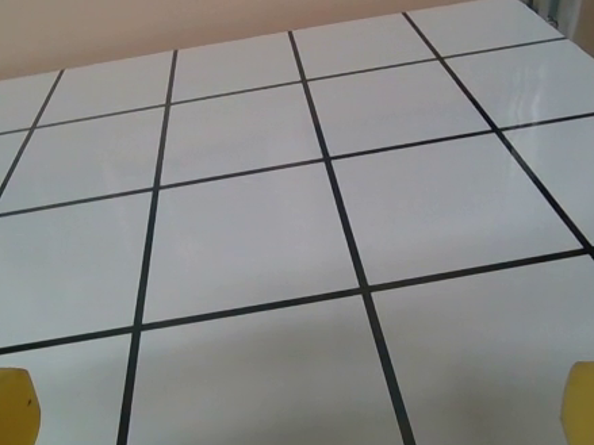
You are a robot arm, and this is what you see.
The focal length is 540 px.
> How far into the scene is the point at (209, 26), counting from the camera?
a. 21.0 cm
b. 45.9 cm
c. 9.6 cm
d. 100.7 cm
b
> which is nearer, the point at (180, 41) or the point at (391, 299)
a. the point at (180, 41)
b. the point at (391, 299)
b
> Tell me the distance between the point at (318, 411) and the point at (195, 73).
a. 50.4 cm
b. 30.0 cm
b
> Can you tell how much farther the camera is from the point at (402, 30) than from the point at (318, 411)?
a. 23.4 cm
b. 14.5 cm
a
